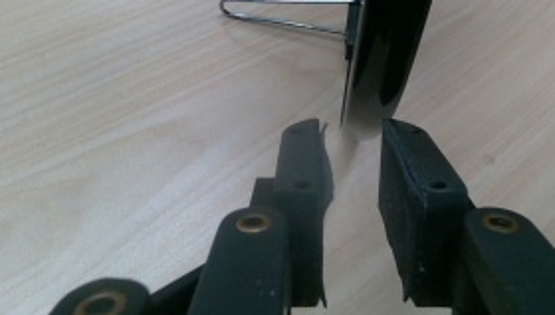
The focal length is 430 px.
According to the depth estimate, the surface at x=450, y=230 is 7cm from the camera.
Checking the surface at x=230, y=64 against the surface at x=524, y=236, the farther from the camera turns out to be the surface at x=230, y=64.
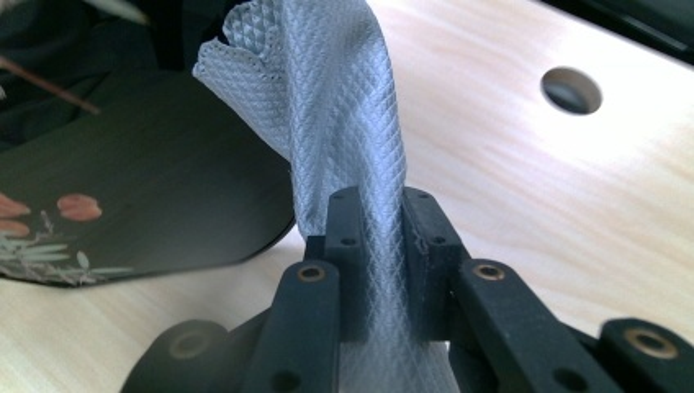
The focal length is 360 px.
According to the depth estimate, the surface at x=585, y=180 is 25cm from the camera.
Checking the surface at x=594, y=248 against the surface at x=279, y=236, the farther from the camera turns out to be the surface at x=594, y=248.
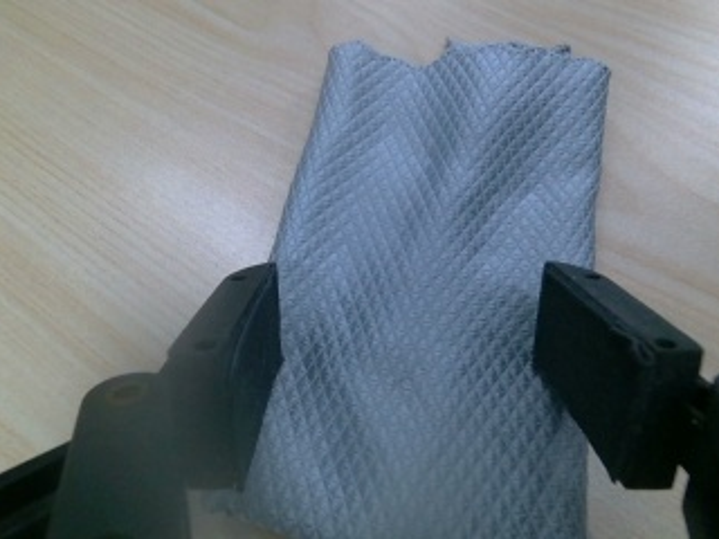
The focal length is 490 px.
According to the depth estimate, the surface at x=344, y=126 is 13cm from the camera.
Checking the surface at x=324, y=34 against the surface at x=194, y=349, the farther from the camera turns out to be the surface at x=324, y=34.
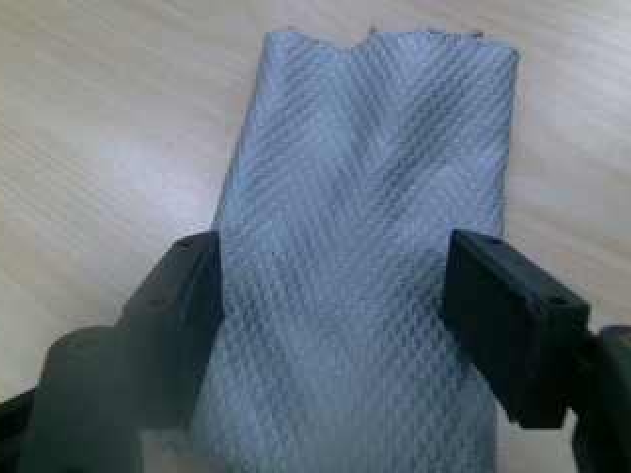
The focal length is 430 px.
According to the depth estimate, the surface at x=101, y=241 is 12cm from the camera.
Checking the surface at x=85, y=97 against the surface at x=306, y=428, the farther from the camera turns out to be the surface at x=85, y=97.
